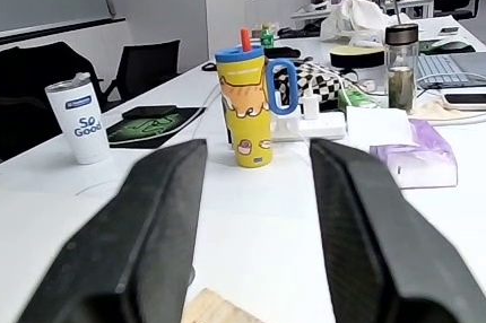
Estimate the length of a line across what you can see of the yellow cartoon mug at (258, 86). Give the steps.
True span ≈ 20.5 cm
Endpoints: (252, 46), (271, 159)
Span in the image = sqrt((271 - 252)^2 + (159 - 46)^2) = 115 px
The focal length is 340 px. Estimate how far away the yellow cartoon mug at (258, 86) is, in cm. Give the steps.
Distance = focal length * true span / span in the image = 340 * 20.5 / 115 = 60.6 cm
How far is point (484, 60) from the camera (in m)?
0.999
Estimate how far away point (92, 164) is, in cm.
73.7
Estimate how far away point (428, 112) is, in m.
0.719
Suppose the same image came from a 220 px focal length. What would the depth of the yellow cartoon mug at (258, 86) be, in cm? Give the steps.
Distance = focal length * true span / span in the image = 220 * 20.5 / 115 = 39.2 cm
